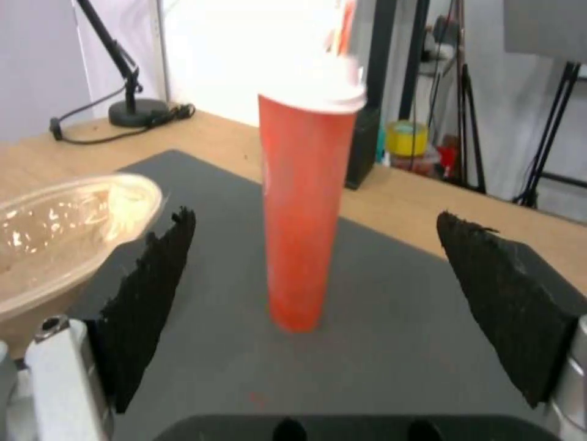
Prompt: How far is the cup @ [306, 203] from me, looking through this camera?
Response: 8.7 inches

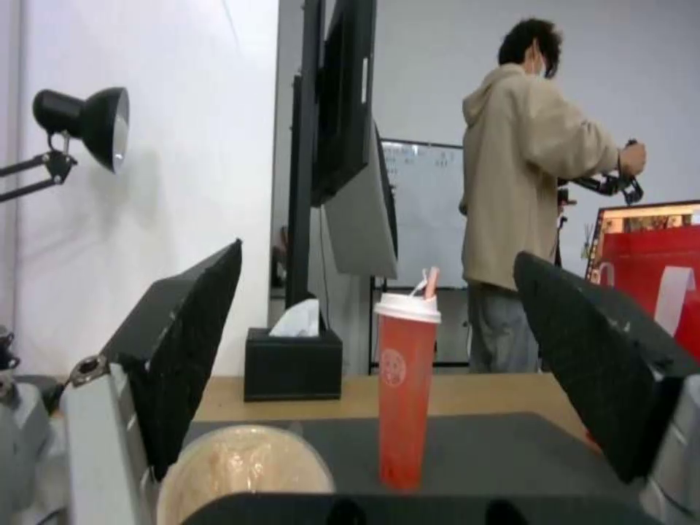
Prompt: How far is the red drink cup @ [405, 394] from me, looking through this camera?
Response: 17.5 inches

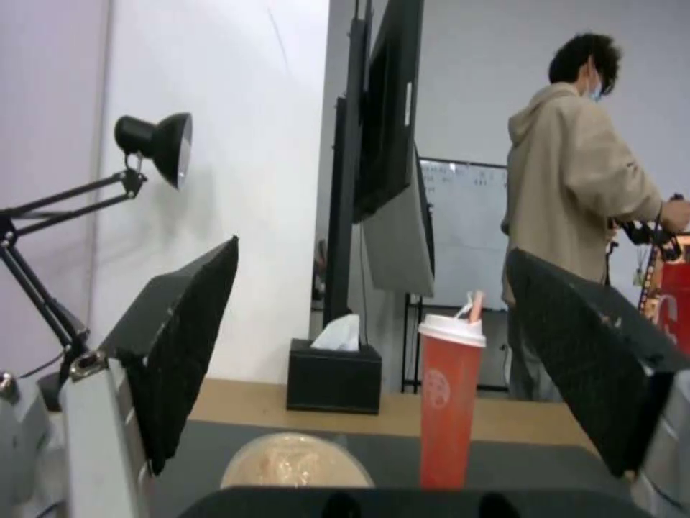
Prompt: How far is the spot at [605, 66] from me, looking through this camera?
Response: 52.2 inches

